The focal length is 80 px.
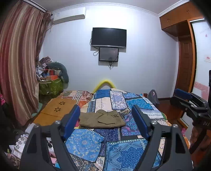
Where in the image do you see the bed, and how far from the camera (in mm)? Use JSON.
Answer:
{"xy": [132, 151], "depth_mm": 267}

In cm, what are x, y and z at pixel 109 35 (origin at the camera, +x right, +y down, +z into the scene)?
(7.0, -103.0, 147.2)

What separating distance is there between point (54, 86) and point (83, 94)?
2.320ft

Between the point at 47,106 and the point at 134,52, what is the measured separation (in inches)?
73.52

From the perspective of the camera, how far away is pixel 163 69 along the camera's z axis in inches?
69.36

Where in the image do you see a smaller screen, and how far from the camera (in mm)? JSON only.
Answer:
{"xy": [108, 54], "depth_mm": 1583}

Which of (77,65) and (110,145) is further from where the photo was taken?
(77,65)

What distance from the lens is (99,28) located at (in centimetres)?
142.2

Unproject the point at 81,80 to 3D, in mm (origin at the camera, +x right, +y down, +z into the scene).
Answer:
(-564, -94, 1788)

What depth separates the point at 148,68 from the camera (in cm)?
175.0

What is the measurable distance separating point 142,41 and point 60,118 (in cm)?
206.9

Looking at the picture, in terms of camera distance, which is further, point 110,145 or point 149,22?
point 149,22

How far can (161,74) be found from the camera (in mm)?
1801

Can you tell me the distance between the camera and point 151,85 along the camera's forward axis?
6.157 feet

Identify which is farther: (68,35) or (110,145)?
(68,35)

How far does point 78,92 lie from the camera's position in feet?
4.021

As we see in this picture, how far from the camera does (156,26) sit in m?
1.418

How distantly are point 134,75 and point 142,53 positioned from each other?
568mm

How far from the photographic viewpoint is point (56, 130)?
0.218 feet
